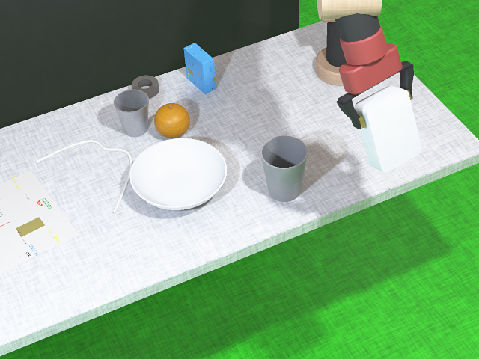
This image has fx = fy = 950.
From the camera, how far is the bowl at [178, 173]?
Answer:
Depth: 186 cm.
Identify whichever of the tray at [388, 128] and the cup at [284, 156] lies farther from the camera.
Answer:
It would be the cup.
Camera-wise, point [394, 183] or point [370, 18], which is closer?
Answer:
I'd say point [370, 18].
